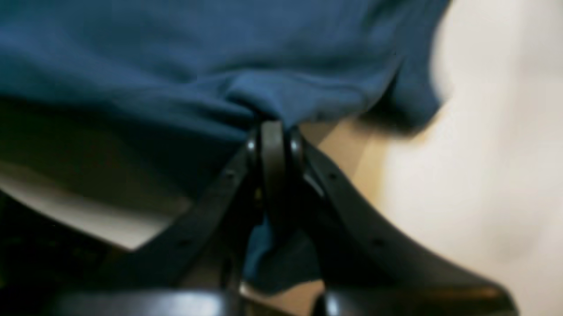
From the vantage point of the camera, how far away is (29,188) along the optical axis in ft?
0.564

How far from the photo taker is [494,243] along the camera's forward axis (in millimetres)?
205

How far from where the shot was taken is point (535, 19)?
25.9 centimetres

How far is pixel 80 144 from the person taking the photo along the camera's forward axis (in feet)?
0.600

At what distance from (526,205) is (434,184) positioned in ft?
0.300

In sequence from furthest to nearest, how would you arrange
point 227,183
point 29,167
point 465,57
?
point 465,57
point 29,167
point 227,183

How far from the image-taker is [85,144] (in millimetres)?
183

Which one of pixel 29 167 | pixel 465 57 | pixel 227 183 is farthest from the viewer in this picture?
pixel 465 57

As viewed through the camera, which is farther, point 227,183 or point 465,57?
point 465,57

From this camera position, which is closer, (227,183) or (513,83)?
(227,183)

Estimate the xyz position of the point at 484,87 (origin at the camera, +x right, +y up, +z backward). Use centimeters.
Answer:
(19.9, 6.9, -23.6)

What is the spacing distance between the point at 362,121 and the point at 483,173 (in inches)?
4.75

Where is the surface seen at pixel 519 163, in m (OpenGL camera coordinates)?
(0.222, -0.005, -0.223)

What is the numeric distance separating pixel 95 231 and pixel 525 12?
1.507ft

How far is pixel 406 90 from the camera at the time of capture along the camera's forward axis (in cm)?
20.1

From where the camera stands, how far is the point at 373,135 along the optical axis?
21.3 cm

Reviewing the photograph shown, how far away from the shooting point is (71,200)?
0.173m

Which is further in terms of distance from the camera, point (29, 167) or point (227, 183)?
point (29, 167)

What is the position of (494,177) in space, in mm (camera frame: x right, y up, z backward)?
(193, -17, -218)

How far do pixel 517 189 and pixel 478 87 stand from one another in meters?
0.102

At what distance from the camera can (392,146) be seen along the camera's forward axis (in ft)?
0.700

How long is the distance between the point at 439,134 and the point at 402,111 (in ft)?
0.151
